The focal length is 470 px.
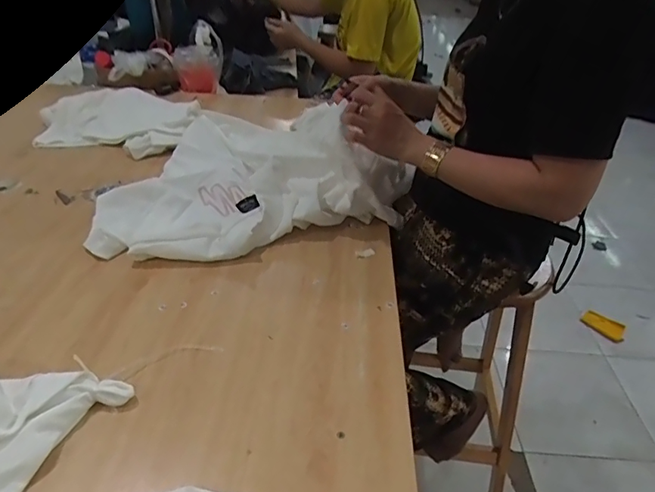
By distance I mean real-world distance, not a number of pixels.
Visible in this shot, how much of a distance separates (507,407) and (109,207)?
2.947ft

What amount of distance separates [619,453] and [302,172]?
123.7 cm

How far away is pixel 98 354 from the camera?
543 mm

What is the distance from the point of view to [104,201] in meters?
0.805

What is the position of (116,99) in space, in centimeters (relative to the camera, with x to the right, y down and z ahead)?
(-51.8, -36.0, 116.5)

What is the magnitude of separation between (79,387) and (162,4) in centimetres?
141.3

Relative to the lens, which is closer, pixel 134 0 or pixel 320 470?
pixel 320 470

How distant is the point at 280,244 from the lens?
736 millimetres

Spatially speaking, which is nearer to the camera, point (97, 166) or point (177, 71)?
point (97, 166)

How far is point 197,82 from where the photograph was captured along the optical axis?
4.376ft

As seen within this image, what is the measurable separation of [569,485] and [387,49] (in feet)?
4.413

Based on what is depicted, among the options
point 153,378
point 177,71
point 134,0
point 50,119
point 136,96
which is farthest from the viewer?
point 134,0

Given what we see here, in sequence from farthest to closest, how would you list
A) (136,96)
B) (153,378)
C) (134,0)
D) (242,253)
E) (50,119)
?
1. (134,0)
2. (136,96)
3. (50,119)
4. (242,253)
5. (153,378)

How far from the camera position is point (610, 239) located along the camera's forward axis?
7.320 ft

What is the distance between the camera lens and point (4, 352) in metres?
0.535

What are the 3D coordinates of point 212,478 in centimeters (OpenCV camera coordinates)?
(-10.5, 21.2, 43.2)

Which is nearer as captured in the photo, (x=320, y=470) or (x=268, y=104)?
(x=320, y=470)

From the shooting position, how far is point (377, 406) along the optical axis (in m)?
0.504

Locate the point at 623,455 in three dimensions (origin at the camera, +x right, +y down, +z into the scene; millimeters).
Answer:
(829, 585, 1325)

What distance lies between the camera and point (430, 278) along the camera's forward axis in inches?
29.12

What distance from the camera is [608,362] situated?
5.289ft

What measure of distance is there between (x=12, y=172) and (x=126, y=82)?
494mm

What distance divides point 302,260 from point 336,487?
346 millimetres
